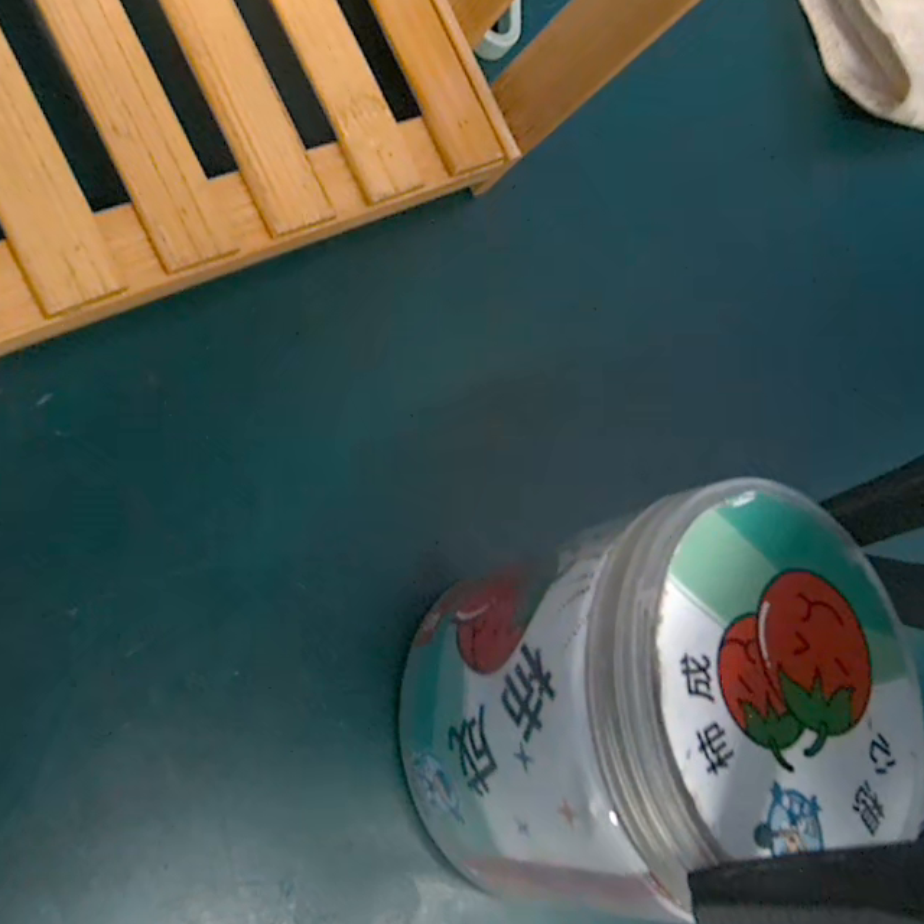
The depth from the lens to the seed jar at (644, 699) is 16.9 centimetres.
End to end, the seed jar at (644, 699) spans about 11.1 centimetres.
